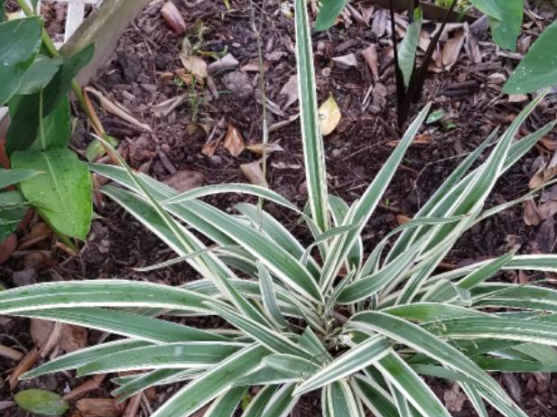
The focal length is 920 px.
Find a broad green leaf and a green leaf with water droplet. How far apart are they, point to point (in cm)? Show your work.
Broad green leaf: pixel (310, 107), depth ≈ 122.4 cm
Green leaf with water droplet: pixel (41, 402), depth ≈ 133.4 cm
Gap across the image ≈ 56.8 cm
Depth gap = 133.4 − 122.4 = 11.0 cm
Straight-line distance = √(gap across the image² + depth gap²) = √(56.8² + 11.0²) = 57.9 cm
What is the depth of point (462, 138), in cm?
154.8
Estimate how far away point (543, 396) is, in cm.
140.0
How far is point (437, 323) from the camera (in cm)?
112.5
